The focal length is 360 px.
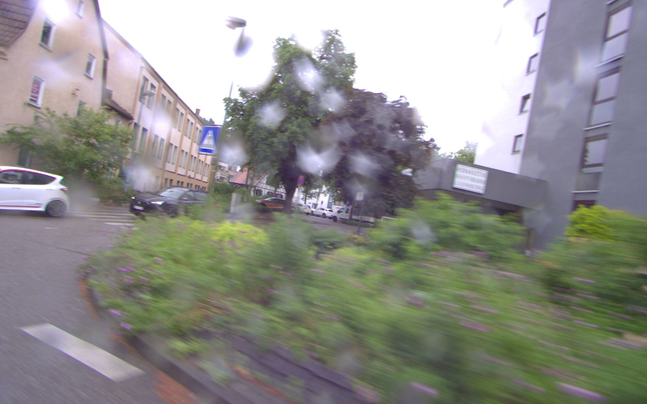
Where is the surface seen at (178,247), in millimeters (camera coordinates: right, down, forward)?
(-1950, 594, 4943)

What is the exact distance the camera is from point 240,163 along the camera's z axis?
32474 millimetres

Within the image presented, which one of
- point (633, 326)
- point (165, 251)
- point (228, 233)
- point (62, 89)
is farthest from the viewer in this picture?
point (62, 89)

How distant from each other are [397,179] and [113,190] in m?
16.7

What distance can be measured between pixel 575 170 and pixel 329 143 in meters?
11.5

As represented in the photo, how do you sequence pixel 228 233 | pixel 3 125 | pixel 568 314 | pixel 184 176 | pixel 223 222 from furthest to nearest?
pixel 184 176 → pixel 3 125 → pixel 223 222 → pixel 228 233 → pixel 568 314

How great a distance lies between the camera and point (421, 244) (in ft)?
14.8

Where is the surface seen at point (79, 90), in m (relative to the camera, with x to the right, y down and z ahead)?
(-13.85, -6.07, 21.32)

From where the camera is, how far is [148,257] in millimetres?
5361

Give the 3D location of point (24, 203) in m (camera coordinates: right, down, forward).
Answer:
(-9.64, 0.06, 11.99)

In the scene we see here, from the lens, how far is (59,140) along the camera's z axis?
17035 mm

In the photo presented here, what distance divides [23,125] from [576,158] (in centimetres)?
2550

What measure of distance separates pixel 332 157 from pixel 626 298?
35.2 feet

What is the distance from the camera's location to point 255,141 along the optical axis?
27.6 m

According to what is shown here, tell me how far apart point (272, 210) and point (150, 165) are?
472 inches

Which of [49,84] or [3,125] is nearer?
[3,125]

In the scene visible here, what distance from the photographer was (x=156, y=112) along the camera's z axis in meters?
33.7

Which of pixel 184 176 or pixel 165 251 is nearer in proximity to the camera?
pixel 165 251

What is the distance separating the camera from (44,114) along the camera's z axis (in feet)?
57.6

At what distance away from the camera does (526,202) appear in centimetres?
1744

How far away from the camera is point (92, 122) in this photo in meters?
18.8

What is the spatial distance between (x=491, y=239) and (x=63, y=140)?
19.1m

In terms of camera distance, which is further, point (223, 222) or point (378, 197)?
point (378, 197)
